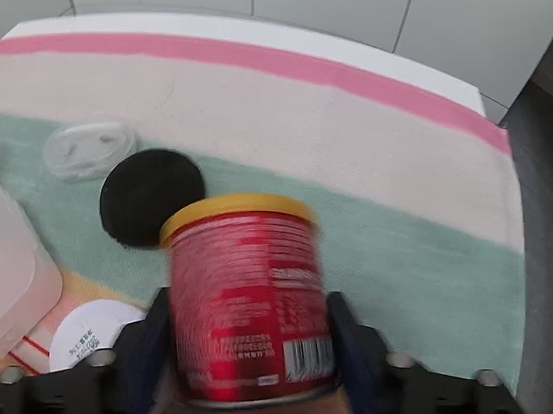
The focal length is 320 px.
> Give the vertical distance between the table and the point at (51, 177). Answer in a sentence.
Its height is 0.0 cm.
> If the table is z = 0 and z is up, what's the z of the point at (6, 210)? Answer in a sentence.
Its height is 2.5 cm.
